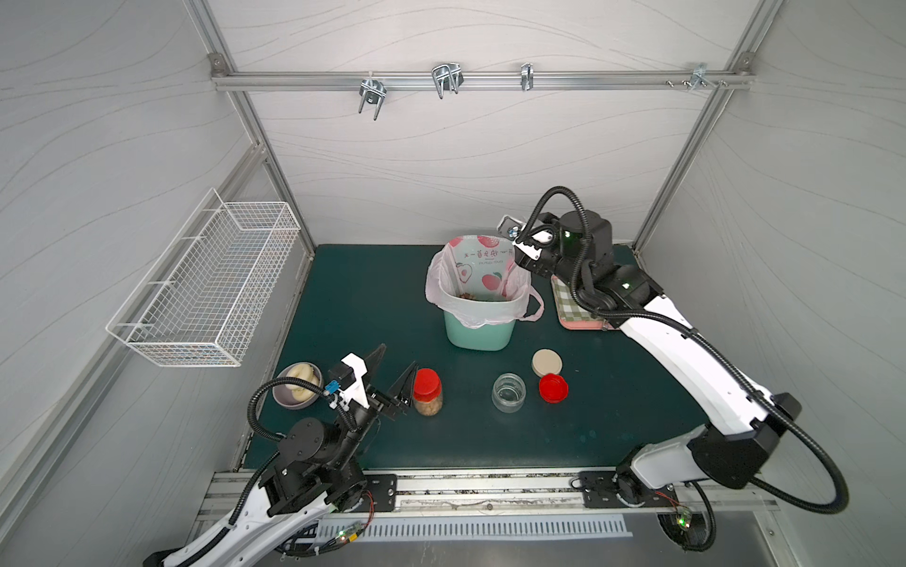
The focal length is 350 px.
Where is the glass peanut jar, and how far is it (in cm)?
(509, 390), 90.4 cm
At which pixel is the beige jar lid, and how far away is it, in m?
(546, 361), 0.942 m
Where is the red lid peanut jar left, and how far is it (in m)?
(426, 391), 0.770 m
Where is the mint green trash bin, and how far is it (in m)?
(497, 336), 0.933 m
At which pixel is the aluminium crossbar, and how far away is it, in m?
(664, 80), 0.813 m
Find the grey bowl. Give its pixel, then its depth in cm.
(284, 396), 85.4 cm
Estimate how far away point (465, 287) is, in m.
0.975
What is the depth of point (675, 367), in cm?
45.6
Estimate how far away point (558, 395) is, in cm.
88.2
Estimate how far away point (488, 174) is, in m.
1.087
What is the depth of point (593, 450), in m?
0.817
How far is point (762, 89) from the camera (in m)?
0.802
